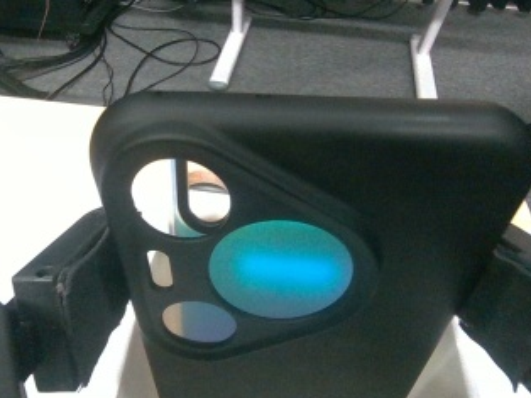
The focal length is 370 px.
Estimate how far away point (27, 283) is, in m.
0.064
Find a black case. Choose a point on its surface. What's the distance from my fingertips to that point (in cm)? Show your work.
Where the fingertips would meet: pixel (277, 224), depth ~ 11.2 cm
Black case: pixel (401, 173), depth ~ 6.2 cm
Forward = object depth - fingertip depth = 6.2 - 11.2 = -5.0 cm
Right of the fingertips ~ 1.7 cm
Down from the fingertips ~ -1.1 cm
Distance = sqrt(forward**2 + right**2 + down**2) = sqrt((-5.0)**2 + 1.7**2 + (-1.1)**2) = 5.4 cm
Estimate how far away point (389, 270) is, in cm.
7.3
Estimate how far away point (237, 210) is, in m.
0.068
